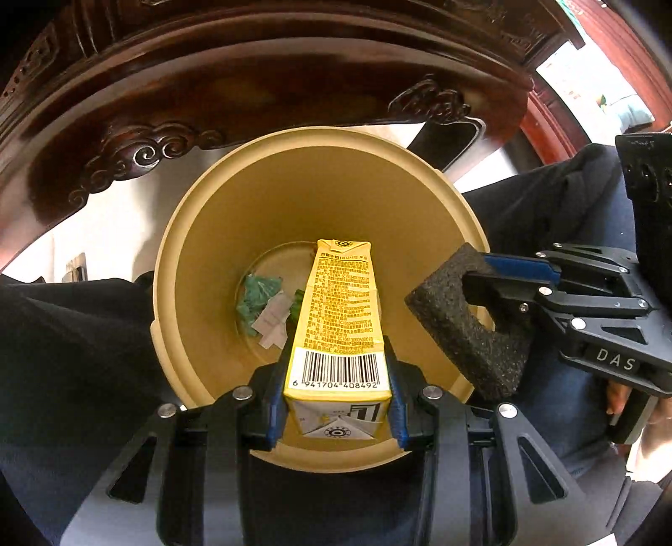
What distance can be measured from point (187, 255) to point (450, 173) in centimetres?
42.1

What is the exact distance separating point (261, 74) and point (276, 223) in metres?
0.21

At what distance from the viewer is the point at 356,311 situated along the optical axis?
0.392 feet

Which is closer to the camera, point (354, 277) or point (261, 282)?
point (354, 277)

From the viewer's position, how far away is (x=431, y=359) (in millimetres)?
255

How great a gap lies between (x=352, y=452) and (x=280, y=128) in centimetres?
26.1

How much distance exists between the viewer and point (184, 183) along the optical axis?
40.2cm

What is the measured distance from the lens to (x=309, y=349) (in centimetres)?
9.9

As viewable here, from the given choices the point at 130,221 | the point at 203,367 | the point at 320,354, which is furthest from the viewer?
the point at 130,221

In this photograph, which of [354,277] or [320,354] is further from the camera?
[354,277]

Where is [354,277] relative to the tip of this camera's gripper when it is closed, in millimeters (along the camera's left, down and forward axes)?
(-9, -37, 9)

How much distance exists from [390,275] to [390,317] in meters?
0.06

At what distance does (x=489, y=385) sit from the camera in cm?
8.8

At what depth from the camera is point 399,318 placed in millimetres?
355

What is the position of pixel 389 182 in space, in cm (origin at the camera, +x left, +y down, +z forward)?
(-5.4, -10.2, 25.1)

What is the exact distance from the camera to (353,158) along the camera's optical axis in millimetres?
229

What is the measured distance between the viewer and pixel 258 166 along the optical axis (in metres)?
0.19

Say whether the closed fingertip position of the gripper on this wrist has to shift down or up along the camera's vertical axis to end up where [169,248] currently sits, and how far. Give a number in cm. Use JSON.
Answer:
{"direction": "up", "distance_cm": 5.7}

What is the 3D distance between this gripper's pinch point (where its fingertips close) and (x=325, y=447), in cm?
9.7

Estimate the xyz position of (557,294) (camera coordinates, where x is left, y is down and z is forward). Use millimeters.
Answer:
(-100, 6, 86)

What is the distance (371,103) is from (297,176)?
0.338 feet

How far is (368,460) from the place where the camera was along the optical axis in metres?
0.15

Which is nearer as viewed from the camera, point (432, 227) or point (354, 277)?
point (354, 277)

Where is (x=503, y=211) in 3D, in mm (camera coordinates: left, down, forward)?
(-183, -76, 234)

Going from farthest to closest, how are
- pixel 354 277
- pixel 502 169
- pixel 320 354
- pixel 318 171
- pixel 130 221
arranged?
1. pixel 502 169
2. pixel 130 221
3. pixel 318 171
4. pixel 354 277
5. pixel 320 354

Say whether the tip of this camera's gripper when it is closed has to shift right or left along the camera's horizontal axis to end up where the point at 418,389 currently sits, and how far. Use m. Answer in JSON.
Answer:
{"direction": "right", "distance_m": 0.028}

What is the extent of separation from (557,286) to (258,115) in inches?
9.23
